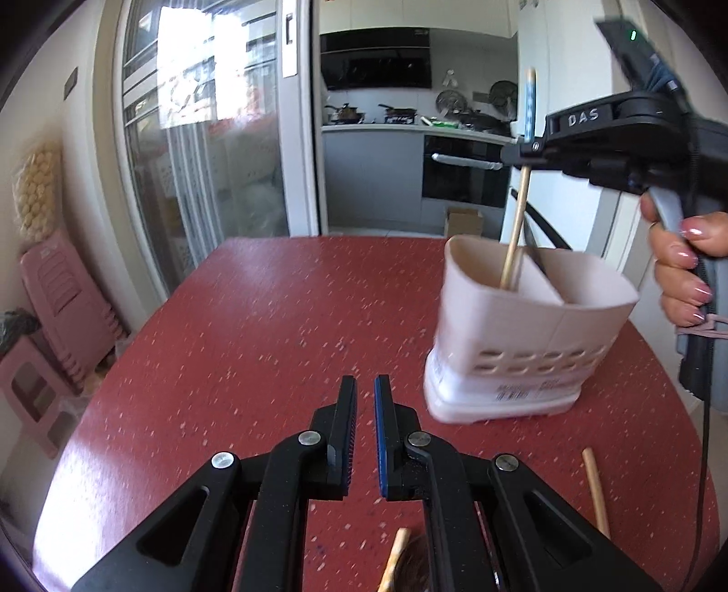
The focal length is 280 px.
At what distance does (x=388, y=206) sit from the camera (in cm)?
191.6

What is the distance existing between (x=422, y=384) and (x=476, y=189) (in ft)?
5.969

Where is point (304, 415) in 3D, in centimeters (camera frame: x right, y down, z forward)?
(-5.4, 8.9, 22.7)

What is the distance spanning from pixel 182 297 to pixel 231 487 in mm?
418

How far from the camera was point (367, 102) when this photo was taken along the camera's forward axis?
1860 mm

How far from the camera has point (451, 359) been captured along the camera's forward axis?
187mm

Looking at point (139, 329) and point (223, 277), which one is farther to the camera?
point (139, 329)

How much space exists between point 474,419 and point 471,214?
1.728 m

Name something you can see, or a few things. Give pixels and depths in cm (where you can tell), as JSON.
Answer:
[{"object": "red speckled table", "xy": [273, 328], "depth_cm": 32.0}, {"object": "utensil holder", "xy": [523, 337], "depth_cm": 15.4}, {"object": "wooden stick", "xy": [595, 487]}, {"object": "dark utensil handle", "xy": [537, 262], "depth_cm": 18.6}]

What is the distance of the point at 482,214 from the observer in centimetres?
176.2

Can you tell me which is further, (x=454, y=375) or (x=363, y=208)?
(x=363, y=208)

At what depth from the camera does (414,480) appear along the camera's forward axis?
2.67 inches

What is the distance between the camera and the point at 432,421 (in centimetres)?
22.0

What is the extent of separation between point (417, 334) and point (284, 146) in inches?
17.33

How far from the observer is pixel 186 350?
0.287 meters

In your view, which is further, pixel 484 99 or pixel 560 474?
pixel 484 99

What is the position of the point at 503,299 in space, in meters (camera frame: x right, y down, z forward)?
(0.073, -0.006, 0.138)

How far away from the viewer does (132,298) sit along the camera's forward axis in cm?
82.3
